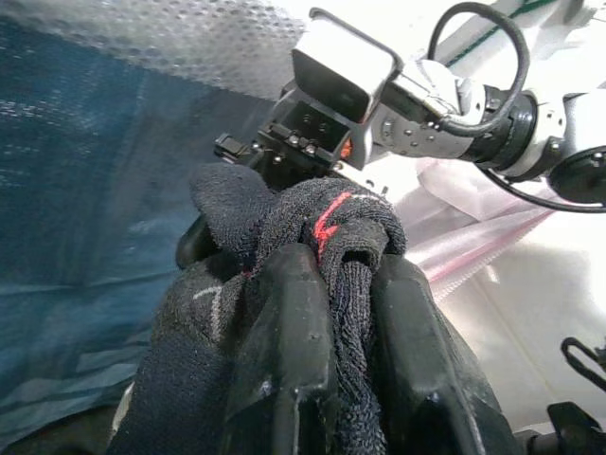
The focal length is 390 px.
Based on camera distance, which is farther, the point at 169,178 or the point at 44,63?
the point at 169,178

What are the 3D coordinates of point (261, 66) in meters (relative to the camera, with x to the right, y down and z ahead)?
(-0.031, -0.113, 0.270)

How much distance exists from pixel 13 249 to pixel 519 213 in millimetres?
452

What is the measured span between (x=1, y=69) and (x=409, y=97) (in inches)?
7.67

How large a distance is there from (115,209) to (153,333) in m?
0.209

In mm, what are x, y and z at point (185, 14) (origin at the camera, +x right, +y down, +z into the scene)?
(-64, -112, 201)

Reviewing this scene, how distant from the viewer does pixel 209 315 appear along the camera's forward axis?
11.0cm

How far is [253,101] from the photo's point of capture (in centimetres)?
30.4

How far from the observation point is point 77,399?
0.525m

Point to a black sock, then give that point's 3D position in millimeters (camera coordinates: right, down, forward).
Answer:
[322,228], at (4, 0, 93)

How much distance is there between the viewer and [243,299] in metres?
0.108

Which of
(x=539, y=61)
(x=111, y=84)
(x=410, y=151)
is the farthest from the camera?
(x=539, y=61)

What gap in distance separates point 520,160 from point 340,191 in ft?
0.707

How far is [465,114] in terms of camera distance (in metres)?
0.231

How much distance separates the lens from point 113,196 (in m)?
0.285

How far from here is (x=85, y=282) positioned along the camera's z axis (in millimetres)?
341

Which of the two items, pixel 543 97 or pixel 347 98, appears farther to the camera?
pixel 543 97

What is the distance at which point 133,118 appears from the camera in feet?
0.809
